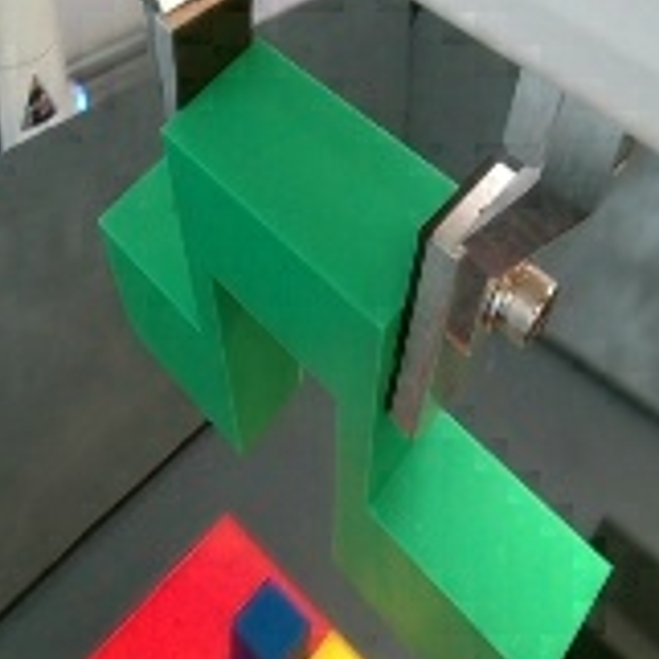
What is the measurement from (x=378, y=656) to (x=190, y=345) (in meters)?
0.28

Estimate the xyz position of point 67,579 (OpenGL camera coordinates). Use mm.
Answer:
(-185, -132, -428)

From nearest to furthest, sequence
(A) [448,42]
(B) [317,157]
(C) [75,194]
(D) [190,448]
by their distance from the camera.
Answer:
(B) [317,157] → (C) [75,194] → (D) [190,448] → (A) [448,42]

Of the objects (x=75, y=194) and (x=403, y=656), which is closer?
(x=403, y=656)

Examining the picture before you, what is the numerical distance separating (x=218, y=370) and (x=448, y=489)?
7.4 cm

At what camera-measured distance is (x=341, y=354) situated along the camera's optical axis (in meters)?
0.14

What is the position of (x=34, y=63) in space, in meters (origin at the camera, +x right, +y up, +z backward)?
(-0.261, 0.177, -0.560)

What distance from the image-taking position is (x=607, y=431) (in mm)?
578

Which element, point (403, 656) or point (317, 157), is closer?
point (317, 157)

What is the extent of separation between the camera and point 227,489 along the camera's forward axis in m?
0.49

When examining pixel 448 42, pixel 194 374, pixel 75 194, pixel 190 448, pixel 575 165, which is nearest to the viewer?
pixel 575 165

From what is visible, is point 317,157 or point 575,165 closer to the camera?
point 575,165

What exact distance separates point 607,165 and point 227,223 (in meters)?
0.08

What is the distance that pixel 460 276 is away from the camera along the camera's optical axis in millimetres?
112

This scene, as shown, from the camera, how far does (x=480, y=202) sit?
0.12m

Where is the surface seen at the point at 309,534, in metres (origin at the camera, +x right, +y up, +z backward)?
(-0.016, -0.116, -0.477)

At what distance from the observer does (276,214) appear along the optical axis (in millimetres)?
137

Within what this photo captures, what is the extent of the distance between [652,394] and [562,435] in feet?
0.30

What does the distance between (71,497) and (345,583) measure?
8.00 inches

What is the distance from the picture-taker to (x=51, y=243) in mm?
450

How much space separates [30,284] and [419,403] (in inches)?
15.02

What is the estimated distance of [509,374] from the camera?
606 millimetres

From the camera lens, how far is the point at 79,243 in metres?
0.46
